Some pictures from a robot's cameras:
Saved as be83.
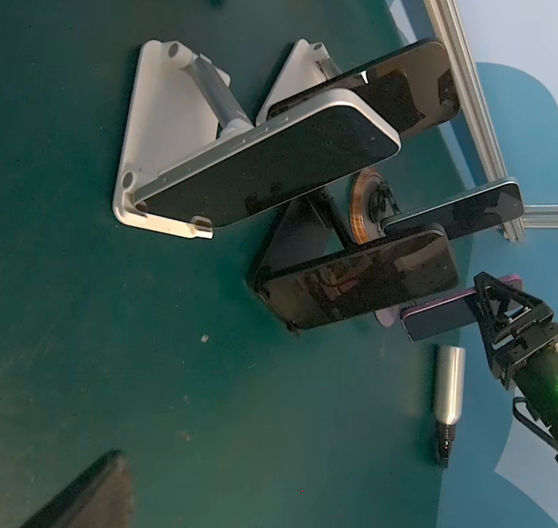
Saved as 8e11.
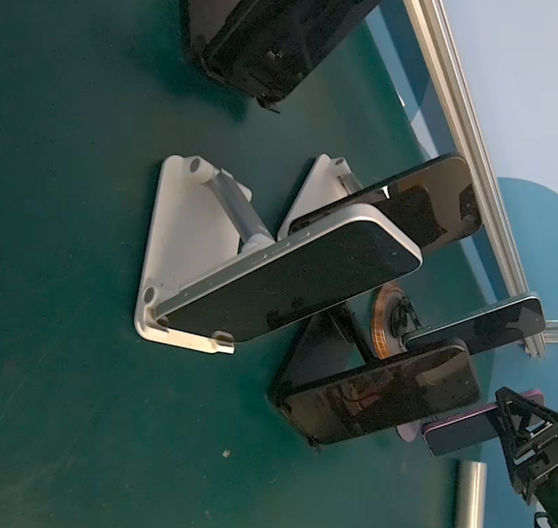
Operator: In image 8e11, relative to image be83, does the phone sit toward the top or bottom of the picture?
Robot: Bottom
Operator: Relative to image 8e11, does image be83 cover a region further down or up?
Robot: Down
